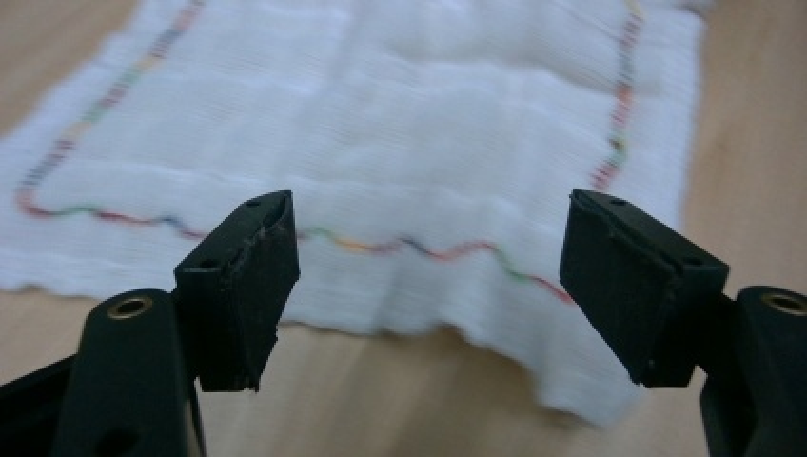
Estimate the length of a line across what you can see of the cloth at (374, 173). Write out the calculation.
Real size ≈ 27.2 cm
Opposite edges: (20, 124), (678, 216)
Size in the image = √((678 - 20)² + (216 - 124)²) = 664 px
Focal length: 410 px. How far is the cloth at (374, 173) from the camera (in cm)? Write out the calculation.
Depth = focal length · real size / size in the image = 410 · 27.2 / 664 = 16.8 cm
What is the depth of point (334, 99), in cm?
17.6
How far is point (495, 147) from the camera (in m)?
0.164
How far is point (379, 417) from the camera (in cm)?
12.4
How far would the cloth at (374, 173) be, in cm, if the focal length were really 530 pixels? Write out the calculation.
Depth = focal length · real size / size in the image = 530 · 27.2 / 664 = 21.7 cm
